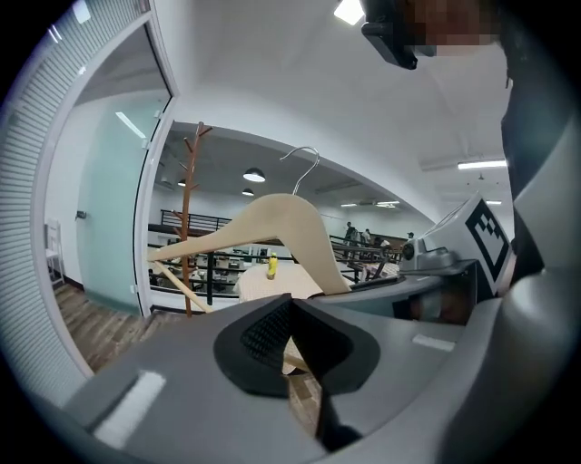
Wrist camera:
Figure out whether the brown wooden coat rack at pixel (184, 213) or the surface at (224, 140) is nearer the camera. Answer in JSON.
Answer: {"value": "brown wooden coat rack at pixel (184, 213)"}
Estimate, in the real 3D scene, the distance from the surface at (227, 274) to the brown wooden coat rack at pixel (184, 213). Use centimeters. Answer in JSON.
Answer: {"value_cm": 815.7}
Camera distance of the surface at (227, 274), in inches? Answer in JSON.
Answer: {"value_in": 301.5}
